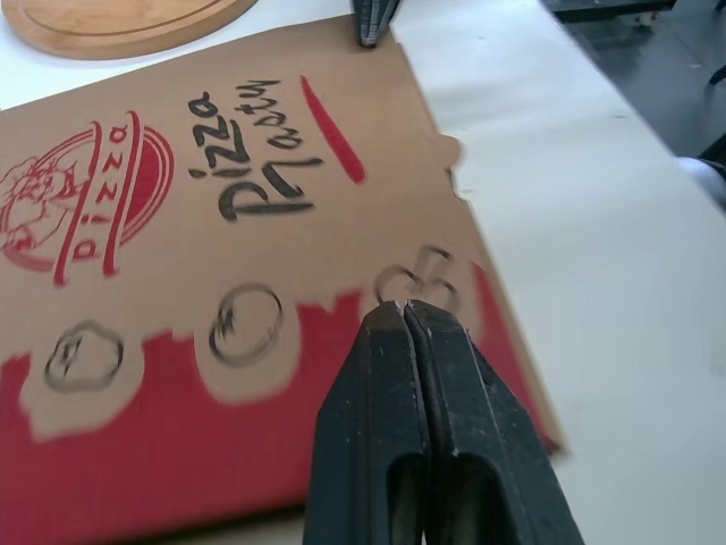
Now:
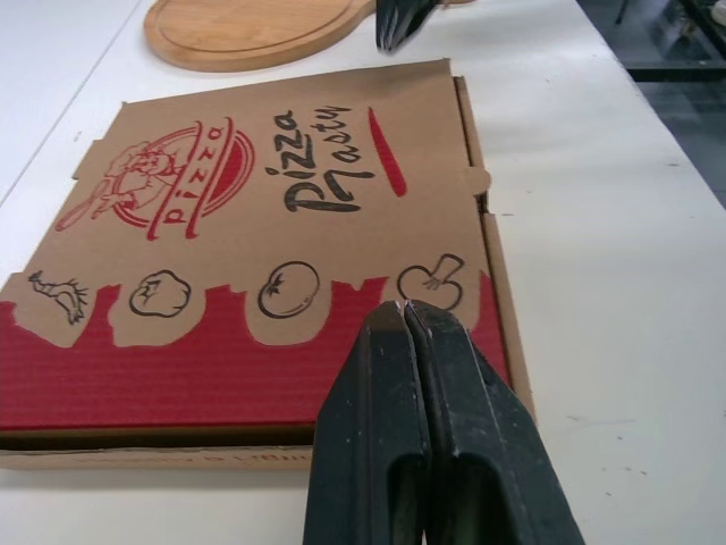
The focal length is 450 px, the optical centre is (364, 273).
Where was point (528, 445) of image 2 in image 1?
on the gripper
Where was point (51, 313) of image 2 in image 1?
out of view
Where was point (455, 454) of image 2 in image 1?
on the gripper
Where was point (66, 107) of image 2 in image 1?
out of view
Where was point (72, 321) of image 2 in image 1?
out of view
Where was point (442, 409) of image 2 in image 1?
on the gripper
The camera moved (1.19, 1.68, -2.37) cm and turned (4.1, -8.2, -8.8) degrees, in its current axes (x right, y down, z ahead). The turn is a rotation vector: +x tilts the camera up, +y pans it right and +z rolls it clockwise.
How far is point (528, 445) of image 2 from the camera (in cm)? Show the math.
Same point in image 1: it moves with the camera, so can't triangulate
Estimated depth ~ 5.9 cm
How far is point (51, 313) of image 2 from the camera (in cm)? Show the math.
Same point in image 1: out of view, so can't triangulate
Estimated depth ~ 15.4 cm
